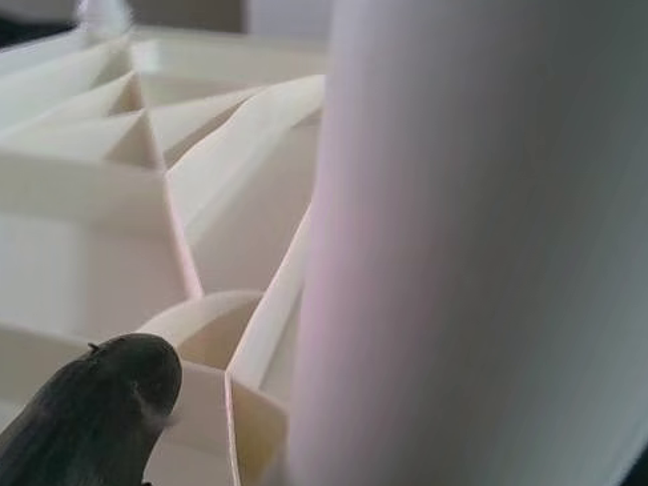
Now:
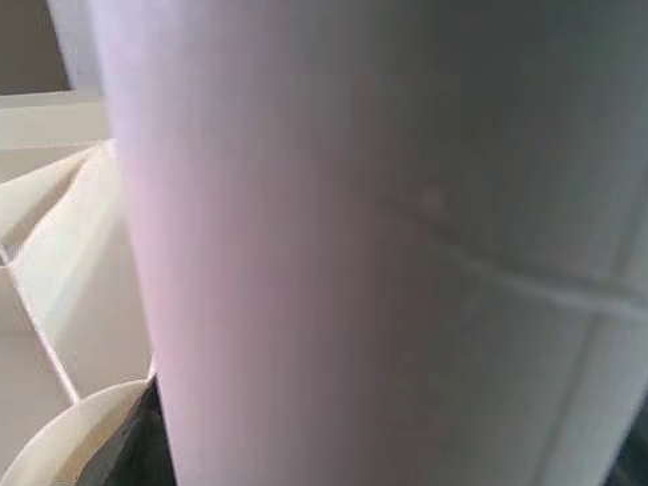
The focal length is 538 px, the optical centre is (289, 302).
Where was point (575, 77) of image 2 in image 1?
out of view
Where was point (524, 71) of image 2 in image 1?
out of view
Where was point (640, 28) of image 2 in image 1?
out of view
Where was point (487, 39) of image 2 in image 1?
out of view
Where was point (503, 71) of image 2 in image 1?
out of view
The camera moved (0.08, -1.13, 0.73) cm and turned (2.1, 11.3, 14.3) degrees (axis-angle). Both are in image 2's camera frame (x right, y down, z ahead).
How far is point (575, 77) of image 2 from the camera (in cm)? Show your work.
In image 1: out of view, so can't triangulate
Depth by eye ≈ 3.7 cm
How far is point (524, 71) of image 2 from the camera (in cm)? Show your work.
In image 1: out of view, so can't triangulate
Depth by eye ≈ 3.6 cm
